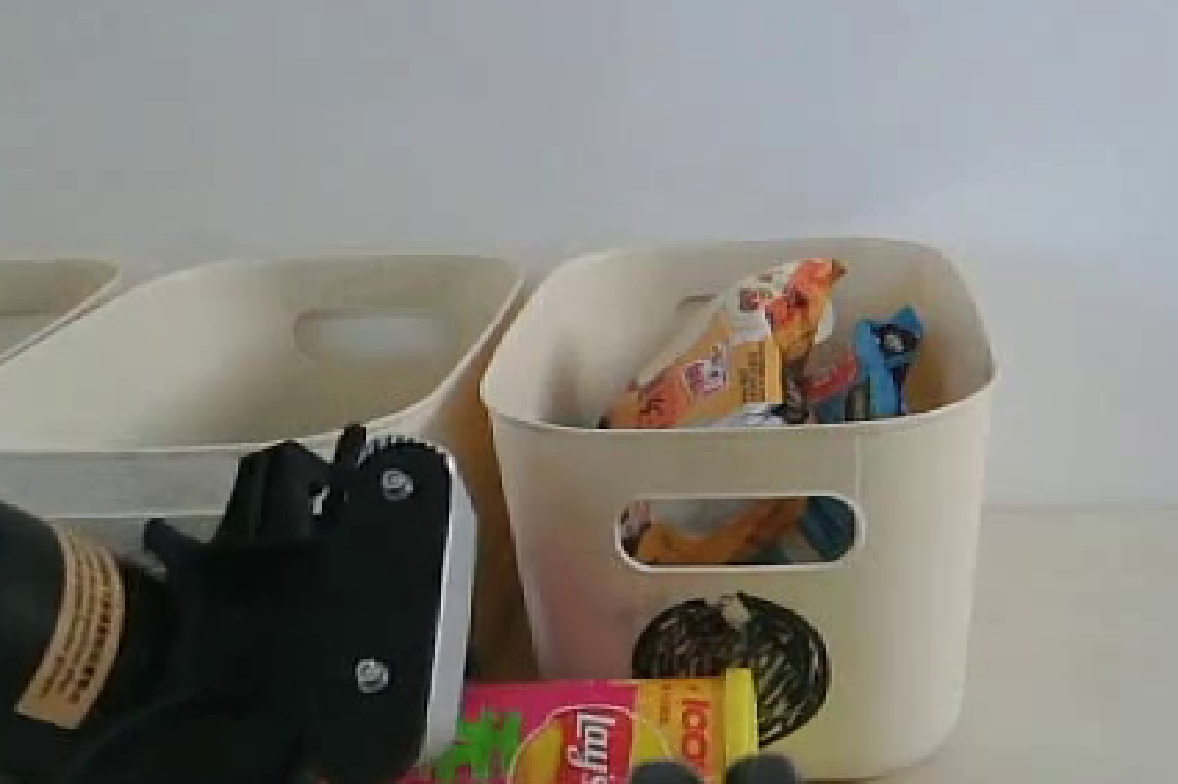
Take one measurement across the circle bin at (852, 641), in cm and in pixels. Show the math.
Actual span ≈ 15.8 cm
Edge pixels: (511, 509), (979, 509)
Span in pixels = 979 − 511 = 468 px
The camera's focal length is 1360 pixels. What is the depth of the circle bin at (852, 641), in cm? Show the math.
Distance = focal length × actual span / span in pixels = 1360 × 15.8 / 468 = 45.9 cm
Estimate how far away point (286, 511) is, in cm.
29.6
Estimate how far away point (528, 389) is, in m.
0.525
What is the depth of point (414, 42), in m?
0.610
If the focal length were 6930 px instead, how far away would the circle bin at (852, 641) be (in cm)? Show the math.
Distance = focal length × actual span / span in pixels = 6930 × 15.8 / 468 = 234.0 cm
